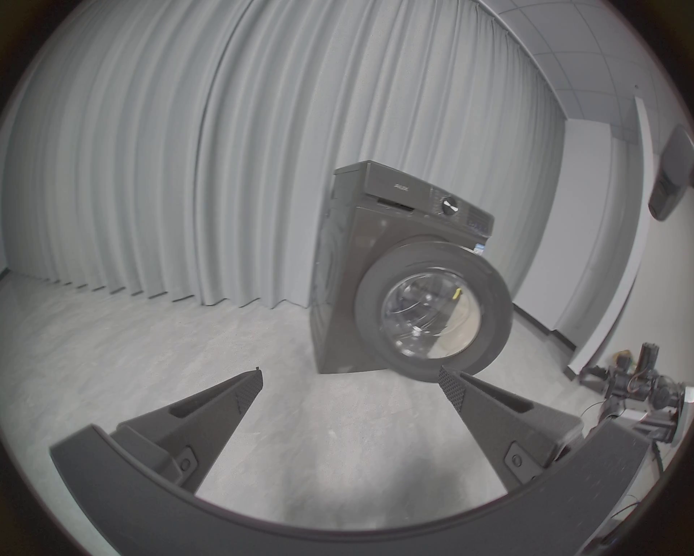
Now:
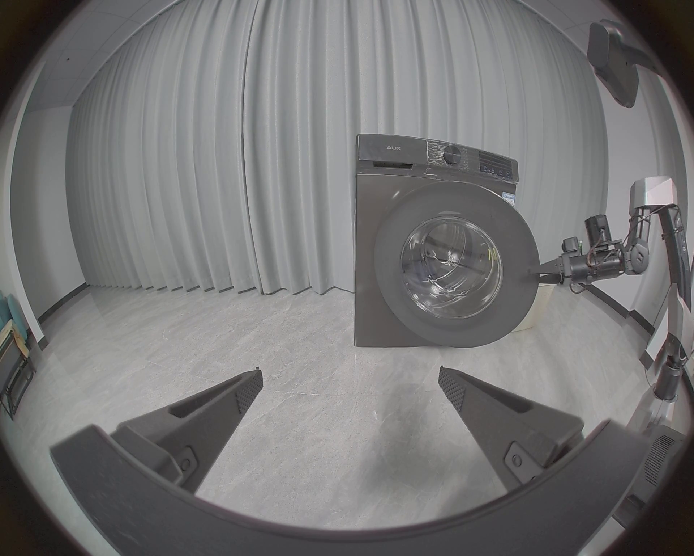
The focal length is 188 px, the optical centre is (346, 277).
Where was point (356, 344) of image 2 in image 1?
[319, 371]
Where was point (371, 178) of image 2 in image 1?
[371, 213]
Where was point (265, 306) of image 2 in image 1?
[208, 322]
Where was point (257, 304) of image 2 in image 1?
[198, 319]
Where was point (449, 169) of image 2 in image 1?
[443, 219]
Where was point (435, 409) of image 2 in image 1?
[402, 429]
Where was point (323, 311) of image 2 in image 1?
[277, 330]
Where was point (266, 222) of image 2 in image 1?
[216, 222]
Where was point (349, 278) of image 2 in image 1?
[303, 293]
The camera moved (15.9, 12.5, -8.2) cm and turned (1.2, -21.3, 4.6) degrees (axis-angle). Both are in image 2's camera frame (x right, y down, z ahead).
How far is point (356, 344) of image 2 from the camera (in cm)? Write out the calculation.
In image 1: (319, 371)
Lens distortion: small
Without the rotation = (319, 371) rotated by (-1.2, 21.3, -4.6) degrees = (398, 377)
Disparity in x = 398 - 356 = 42 px
Pixels from centre = 398 - 346 = 52 px
Depth = (focal length * move right - pixels from centre * move ahead) / disparity = (188 * 15.9 - 52 * (-8.2)) / 42 = (2989.2 - (-426.4)) / 42 = 3415.6 / 42 = 81.3 cm
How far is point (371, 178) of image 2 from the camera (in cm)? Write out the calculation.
In image 1: (371, 213)
Lens distortion: too large to triangulate
Depth ≈ 52.8 cm
